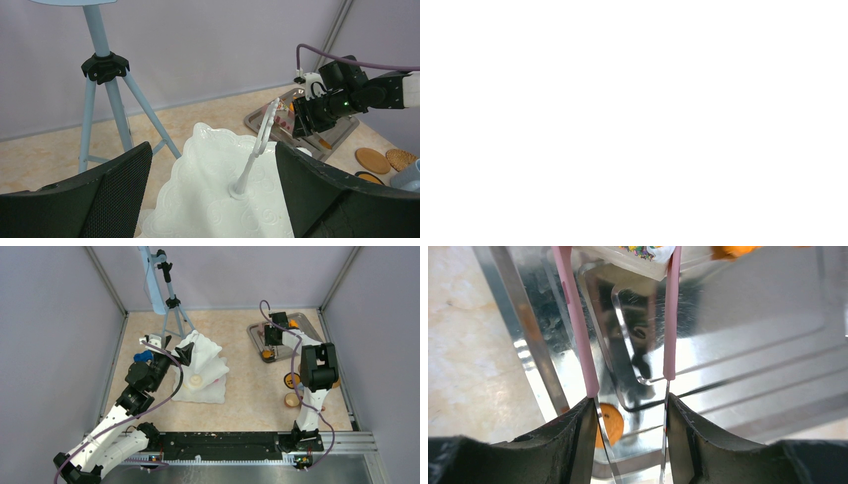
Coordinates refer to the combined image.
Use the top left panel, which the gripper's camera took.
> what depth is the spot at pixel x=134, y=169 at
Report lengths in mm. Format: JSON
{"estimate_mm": 117}
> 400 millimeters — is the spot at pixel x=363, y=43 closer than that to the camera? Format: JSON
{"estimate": false}
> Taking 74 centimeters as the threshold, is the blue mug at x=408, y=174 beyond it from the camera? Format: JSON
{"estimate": false}
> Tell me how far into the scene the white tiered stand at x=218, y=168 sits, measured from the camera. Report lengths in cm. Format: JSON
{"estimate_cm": 24.2}
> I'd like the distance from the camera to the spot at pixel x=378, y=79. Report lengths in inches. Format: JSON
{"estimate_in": 14.5}
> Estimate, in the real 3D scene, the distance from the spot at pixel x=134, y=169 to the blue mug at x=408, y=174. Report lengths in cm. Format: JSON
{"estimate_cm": 65.1}
